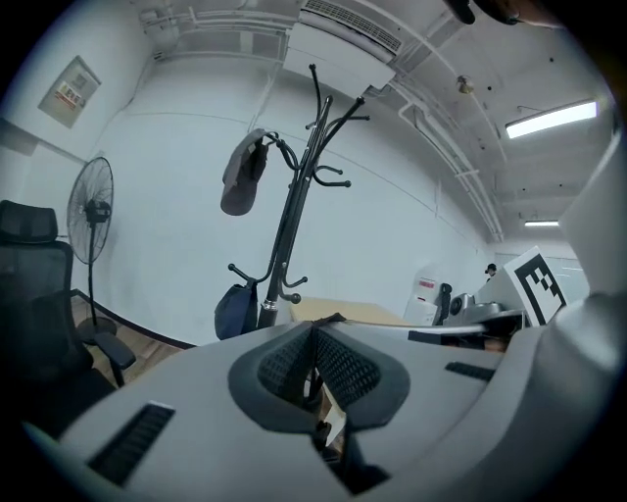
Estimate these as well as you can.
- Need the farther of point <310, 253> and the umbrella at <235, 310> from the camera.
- Between point <310, 253> and the umbrella at <235, 310>, the object deeper in the scene is point <310, 253>.
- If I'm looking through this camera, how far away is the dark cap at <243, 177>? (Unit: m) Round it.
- The dark cap at <243, 177> is at a depth of 0.46 m.
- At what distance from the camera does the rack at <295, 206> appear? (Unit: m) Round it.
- Along the camera's viewing axis, the rack at <295, 206> is 0.43 m out.
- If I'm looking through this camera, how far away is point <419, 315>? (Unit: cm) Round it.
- Point <419, 315> has a depth from the camera of 199 cm.
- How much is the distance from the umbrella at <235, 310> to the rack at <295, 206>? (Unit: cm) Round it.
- A straight line from the umbrella at <235, 310> to the rack at <295, 206> would be 36 cm long.
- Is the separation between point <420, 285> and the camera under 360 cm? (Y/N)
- Y.
